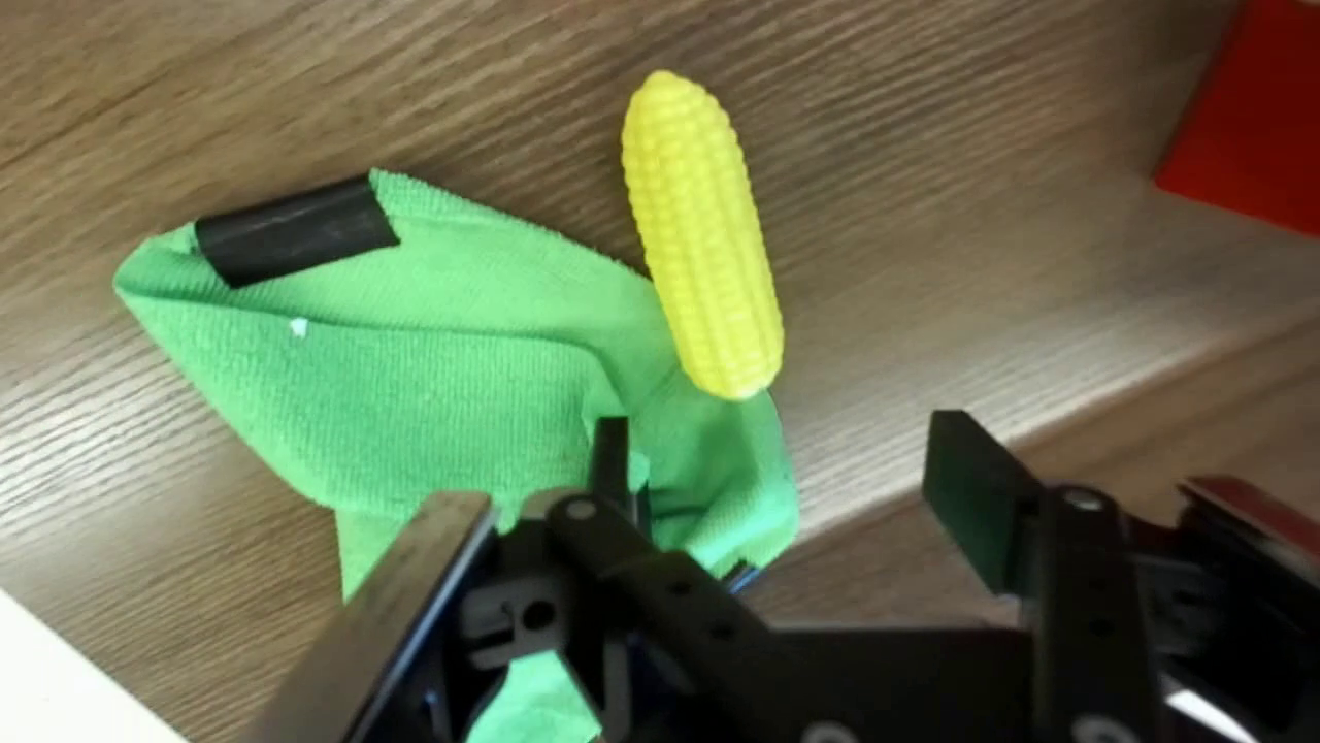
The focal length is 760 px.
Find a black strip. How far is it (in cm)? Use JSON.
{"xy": [268, 240], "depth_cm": 22.1}
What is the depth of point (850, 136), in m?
0.23
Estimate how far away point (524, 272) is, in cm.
24.0
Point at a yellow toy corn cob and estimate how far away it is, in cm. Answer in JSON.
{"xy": [685, 171], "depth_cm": 20.1}
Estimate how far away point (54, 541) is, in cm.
27.0
